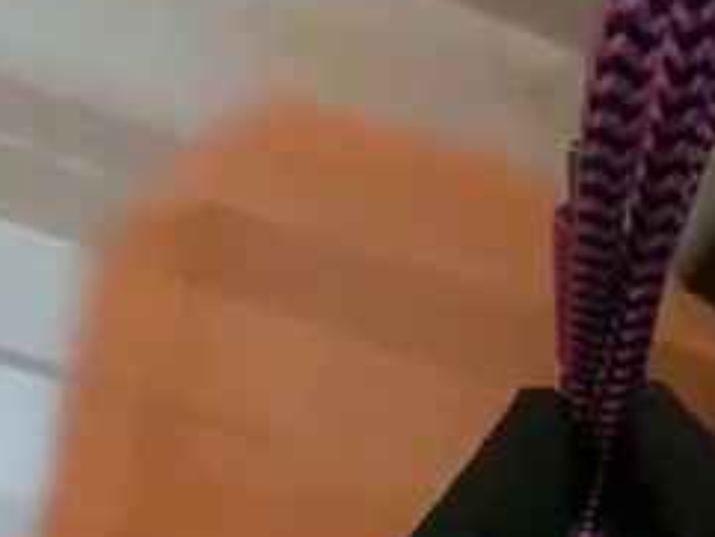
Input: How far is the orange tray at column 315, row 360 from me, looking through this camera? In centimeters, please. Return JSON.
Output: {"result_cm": 28.0}
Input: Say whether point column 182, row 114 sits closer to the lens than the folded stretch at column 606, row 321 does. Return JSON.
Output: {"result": false}
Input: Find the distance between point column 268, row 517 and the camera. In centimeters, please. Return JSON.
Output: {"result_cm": 31.4}
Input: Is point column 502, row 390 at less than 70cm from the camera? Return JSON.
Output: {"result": true}
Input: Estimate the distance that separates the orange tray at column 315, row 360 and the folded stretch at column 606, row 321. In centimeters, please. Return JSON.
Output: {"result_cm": 19.1}
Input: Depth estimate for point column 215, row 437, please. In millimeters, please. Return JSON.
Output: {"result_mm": 298}
